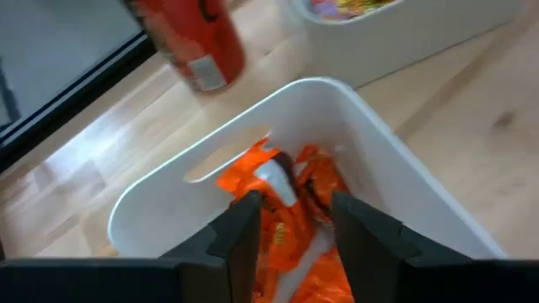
[INFO] the white bin @ (396, 182) lateral side vs the fingertips: Right
[INFO] the red soda can @ (192, 38) horizontal side vs hand: Left
[INFO] camera depth of the red soda can @ (192, 38): 7.5 inches
[INFO] Wrist image vertical direction from the gripper's centerline for the red soda can @ (192, 38): Up
[INFO] fingertip plane to the white bin @ (396, 182): 1.2 inches
